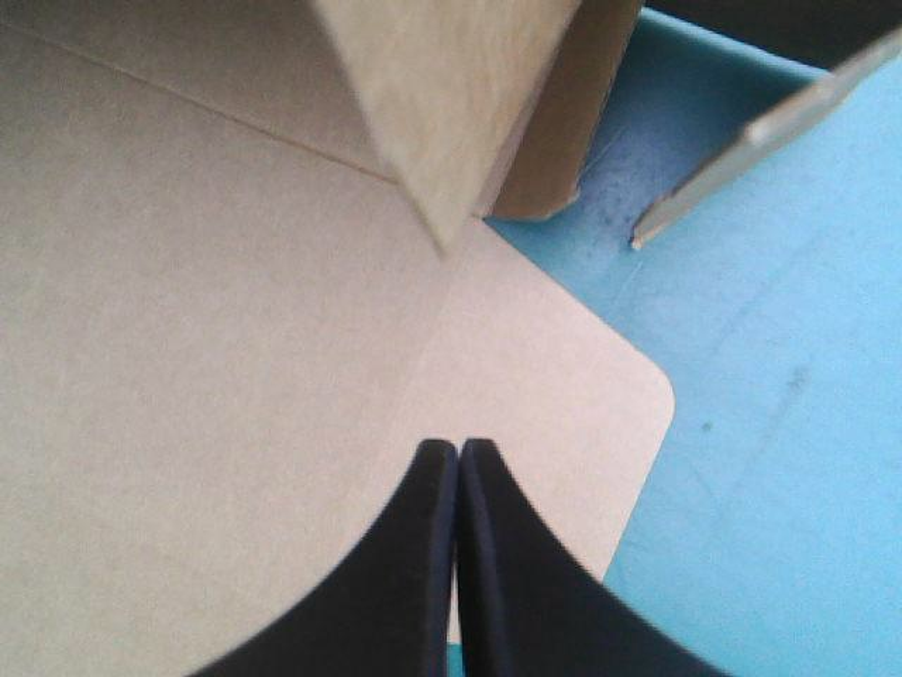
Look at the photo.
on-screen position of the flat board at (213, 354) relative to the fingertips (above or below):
above
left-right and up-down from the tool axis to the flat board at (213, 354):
left: 104 millimetres, down: 53 millimetres
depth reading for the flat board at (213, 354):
301 millimetres
